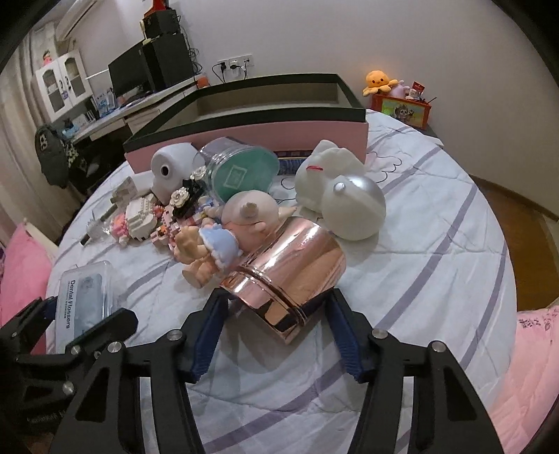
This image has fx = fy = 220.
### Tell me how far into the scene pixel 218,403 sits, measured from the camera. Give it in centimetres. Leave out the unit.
8.7

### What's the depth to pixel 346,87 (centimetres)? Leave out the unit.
22.5

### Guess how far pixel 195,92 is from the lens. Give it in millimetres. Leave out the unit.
337

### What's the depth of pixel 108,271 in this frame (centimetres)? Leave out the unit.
15.3

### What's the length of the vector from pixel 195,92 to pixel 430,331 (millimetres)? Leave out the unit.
495

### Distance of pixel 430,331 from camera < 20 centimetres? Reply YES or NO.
YES

